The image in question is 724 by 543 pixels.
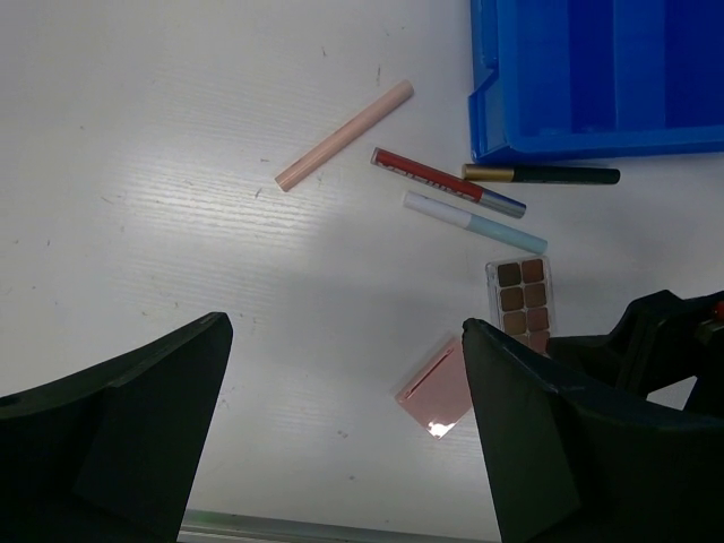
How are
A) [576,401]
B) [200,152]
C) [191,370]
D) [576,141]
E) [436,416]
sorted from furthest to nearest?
1. [436,416]
2. [200,152]
3. [576,141]
4. [191,370]
5. [576,401]

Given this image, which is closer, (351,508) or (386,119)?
(386,119)

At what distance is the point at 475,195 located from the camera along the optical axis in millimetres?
354

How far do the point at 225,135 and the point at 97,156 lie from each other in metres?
0.10

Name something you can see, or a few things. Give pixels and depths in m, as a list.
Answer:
- pink pencil (344, 136): 0.350 m
- pink square (436, 391): 0.371 m
- red-and-silver pencil (447, 180): 0.352 m
- dark gold-capped pencil (542, 173): 0.357 m
- pale blue pencil (474, 223): 0.362 m

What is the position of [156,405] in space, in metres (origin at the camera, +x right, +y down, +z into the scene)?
(-0.046, 0.029, 0.100)

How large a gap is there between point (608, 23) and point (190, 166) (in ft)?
1.07

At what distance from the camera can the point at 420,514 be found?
15.19 inches

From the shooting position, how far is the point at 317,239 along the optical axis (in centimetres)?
35.7

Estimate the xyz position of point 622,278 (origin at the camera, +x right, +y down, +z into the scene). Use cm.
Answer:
(22.6, 0.3, 38.2)

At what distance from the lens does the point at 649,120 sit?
0.37 m

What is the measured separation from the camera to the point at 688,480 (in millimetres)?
50

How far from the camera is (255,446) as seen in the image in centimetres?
36.8

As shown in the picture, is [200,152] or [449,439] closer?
[200,152]

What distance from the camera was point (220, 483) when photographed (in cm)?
36.9

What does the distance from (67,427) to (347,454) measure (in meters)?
0.33

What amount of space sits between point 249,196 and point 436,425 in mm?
244

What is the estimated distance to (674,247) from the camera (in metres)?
0.38
